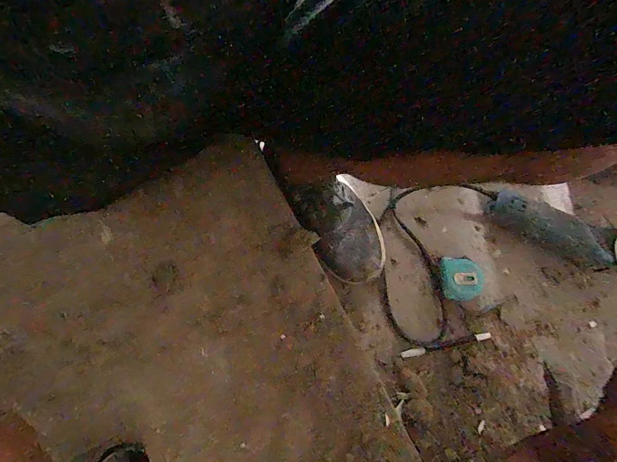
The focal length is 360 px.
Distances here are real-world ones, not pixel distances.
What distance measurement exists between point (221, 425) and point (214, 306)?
15.0cm

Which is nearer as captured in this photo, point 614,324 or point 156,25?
point 156,25

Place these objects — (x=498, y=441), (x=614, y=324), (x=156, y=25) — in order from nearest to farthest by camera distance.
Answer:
(x=156, y=25)
(x=498, y=441)
(x=614, y=324)

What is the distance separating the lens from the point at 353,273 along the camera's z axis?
0.563m

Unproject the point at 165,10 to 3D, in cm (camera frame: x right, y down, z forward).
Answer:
(-17.4, -26.7, 43.6)

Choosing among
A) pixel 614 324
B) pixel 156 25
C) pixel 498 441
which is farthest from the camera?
pixel 614 324

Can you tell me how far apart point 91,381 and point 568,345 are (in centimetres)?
70.4

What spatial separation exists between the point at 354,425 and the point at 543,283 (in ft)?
1.281

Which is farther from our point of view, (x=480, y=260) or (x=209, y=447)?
(x=480, y=260)

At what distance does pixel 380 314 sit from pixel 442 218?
0.654 ft

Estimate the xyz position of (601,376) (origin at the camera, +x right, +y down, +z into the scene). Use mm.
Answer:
(456, 227, 542)

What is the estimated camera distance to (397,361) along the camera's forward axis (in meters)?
0.550

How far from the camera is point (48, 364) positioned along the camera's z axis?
46.7cm

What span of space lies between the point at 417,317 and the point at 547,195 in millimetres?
302

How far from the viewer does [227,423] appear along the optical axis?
45.6cm

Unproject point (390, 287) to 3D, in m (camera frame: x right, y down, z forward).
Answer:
(0.135, 0.094, 0.581)

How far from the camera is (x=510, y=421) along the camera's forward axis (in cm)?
52.3

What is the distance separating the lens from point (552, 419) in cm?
51.6

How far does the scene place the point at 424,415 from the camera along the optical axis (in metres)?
0.523

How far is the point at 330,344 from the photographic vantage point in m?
0.477

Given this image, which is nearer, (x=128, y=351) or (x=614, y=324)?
(x=128, y=351)

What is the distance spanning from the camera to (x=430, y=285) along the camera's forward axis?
1.893 feet

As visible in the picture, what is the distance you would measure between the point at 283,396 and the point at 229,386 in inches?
2.81
